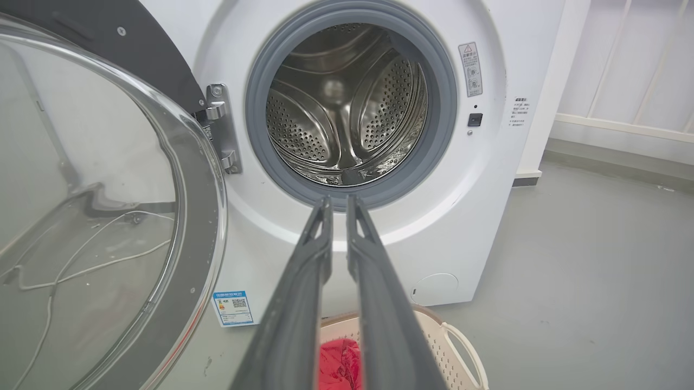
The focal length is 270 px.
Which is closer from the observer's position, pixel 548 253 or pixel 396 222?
pixel 396 222

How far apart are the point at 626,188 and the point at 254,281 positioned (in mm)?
1644

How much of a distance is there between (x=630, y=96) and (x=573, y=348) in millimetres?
1532

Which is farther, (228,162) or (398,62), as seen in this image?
(398,62)

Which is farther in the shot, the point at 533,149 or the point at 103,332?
the point at 533,149

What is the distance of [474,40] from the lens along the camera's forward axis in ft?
1.280

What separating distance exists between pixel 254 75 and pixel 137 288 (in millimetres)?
304

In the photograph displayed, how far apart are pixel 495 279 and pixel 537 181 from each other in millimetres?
741

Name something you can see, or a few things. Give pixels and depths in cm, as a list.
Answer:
- door (162, 70): 27.9 cm

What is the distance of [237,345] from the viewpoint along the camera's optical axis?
1.956 ft

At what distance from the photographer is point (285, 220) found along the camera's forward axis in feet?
1.646

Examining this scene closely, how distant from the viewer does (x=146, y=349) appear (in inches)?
10.69

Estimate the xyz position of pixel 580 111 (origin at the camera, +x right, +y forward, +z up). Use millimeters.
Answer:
(1400, 1523, 448)

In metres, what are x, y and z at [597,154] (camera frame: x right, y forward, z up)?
(1.425, 1.446, 0.189)

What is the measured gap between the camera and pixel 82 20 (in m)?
0.202

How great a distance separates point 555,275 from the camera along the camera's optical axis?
30.18 inches

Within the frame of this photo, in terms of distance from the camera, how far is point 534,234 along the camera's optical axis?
3.053ft

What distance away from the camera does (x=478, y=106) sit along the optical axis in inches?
17.26
